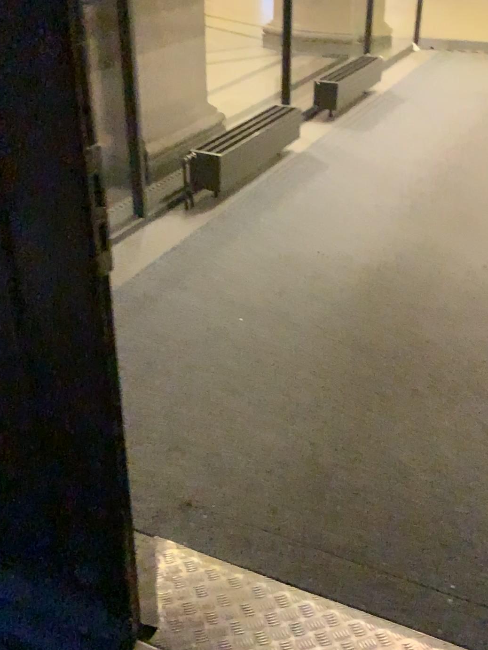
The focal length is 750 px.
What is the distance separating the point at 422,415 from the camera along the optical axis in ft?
7.96

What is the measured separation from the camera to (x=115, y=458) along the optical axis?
140 centimetres

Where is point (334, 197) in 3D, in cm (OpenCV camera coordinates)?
(50, -71, 412)

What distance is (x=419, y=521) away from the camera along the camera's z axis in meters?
2.03

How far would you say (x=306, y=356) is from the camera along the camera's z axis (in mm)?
2740

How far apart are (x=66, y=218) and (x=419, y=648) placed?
121 centimetres

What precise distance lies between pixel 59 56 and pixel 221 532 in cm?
134

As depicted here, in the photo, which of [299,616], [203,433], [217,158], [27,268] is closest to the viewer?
[27,268]

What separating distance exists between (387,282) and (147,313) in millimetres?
1043

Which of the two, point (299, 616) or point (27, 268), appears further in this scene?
point (299, 616)

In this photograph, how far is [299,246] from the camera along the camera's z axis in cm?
356

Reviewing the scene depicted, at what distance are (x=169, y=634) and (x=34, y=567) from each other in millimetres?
325

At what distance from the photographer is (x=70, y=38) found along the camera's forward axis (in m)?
1.03

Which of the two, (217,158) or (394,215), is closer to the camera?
(394,215)

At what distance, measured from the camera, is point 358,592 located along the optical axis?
5.98ft

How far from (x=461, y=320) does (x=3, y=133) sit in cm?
219

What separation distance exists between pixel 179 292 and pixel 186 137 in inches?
67.8

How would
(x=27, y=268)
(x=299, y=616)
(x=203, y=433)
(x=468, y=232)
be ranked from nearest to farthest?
(x=27, y=268) < (x=299, y=616) < (x=203, y=433) < (x=468, y=232)

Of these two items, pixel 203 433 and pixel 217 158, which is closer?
pixel 203 433

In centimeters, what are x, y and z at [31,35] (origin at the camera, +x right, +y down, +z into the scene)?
(-30, -41, 104)

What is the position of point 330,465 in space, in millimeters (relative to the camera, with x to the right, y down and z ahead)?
(256, 411, 2233)

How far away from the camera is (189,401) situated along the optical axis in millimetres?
2508

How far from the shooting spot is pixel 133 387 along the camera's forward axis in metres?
2.58
